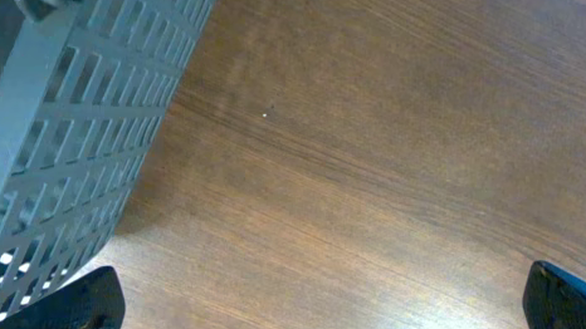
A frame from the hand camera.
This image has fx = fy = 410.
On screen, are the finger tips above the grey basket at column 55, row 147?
no
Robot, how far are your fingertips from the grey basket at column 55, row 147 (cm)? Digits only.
18.5
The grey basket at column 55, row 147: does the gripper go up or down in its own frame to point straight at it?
down
